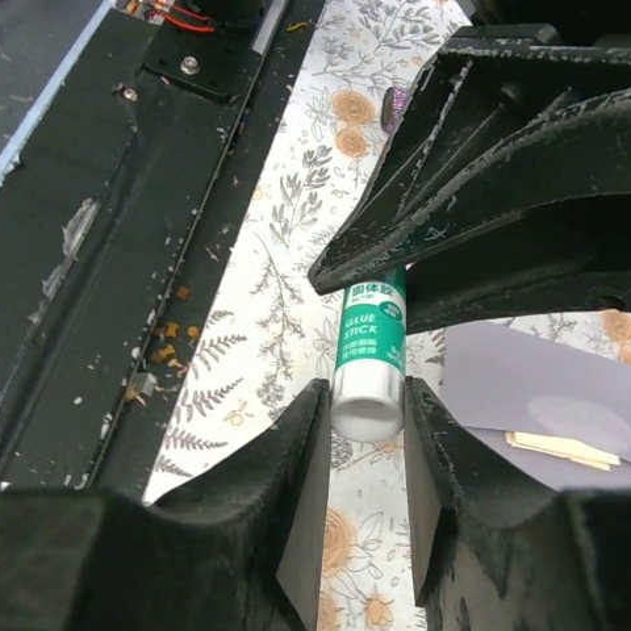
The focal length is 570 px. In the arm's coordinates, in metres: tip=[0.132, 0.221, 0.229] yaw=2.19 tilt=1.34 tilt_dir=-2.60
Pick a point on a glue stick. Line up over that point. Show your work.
Glue stick: at (366, 414)
Going straight down, the gripper lands at: (366, 391)
Gap right in the picture ≈ -0.002 m
Gap up in the picture ≈ -0.008 m
Picture right, in the arm's axes = (cos(yaw), sin(yaw)) = (cos(2.19), sin(2.19)) = (-0.580, 0.814)
Picture up, in the arm's axes = (-sin(yaw), cos(yaw)) = (-0.814, -0.580)
Move = gap right · picture right + gap up · picture up = -0.002 · (-0.580, 0.814) + (-0.008) · (-0.814, -0.580) = (0.008, 0.003) m
New position = tip + move = (0.132, 0.221) + (0.008, 0.003) = (0.140, 0.224) m
Length of the move = √(0.008² + 0.003²) = 0.009 m
Lined up to begin with (within 0.02 m)? 0.009 < 0.02, so yes
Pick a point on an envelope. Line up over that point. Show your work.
Envelope: at (533, 387)
Going straight down, the gripper lands at: (366, 391)
Gap right in the picture ≈ 0.215 m
Gap up in the picture ≈ 0.101 m
Picture right, in the arm's axes = (cos(yaw), sin(yaw)) = (cos(2.19), sin(2.19)) = (-0.580, 0.814)
Picture up, in the arm's axes = (-sin(yaw), cos(yaw)) = (-0.814, -0.580)
Move = gap right · picture right + gap up · picture up = 0.215 · (-0.580, 0.814) + 0.101 · (-0.814, -0.580) = (-0.207, 0.116) m
New position = tip + move = (0.132, 0.221) + (-0.207, 0.116) = (-0.075, 0.337) m
Length of the move = √((-0.207)² + 0.116²) = 0.237 m
Lined up to begin with (within 0.02 m)? 0.237 ≥ 0.02, so no
